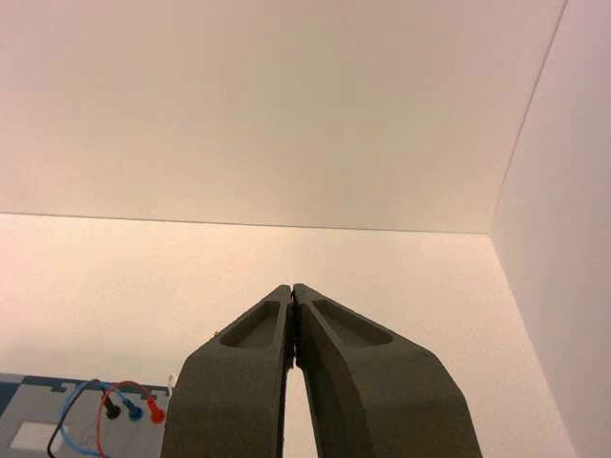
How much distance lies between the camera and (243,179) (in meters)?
0.687

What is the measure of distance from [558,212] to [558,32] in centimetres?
22.3

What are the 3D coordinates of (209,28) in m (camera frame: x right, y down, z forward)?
(-0.131, -0.274, 0.538)

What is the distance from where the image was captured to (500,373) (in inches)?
20.72

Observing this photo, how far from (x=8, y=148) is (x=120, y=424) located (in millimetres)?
565

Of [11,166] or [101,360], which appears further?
[11,166]

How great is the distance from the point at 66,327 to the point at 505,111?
703mm

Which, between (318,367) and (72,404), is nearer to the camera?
(318,367)

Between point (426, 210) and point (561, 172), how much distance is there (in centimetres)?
22.3

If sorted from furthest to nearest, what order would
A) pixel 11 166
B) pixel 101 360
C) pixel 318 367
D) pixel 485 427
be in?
1. pixel 11 166
2. pixel 101 360
3. pixel 485 427
4. pixel 318 367

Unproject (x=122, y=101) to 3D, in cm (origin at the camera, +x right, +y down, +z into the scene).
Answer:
(-28.6, -20.0, 60.9)

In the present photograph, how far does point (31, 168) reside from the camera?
697 millimetres

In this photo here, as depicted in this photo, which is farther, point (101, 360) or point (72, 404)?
point (101, 360)

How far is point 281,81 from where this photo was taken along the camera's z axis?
580mm

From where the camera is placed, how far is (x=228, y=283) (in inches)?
24.89

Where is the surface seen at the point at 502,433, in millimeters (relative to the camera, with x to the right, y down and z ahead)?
(218, 228, 470)

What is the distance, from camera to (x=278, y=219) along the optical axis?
73.7 cm

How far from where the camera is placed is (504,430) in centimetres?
47.2

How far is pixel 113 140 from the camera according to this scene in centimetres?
65.2

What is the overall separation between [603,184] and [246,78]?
0.447 meters

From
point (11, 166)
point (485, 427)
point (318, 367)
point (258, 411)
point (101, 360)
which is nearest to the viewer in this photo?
point (258, 411)

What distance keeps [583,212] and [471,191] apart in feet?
0.710

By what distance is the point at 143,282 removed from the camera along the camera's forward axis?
63.2 centimetres
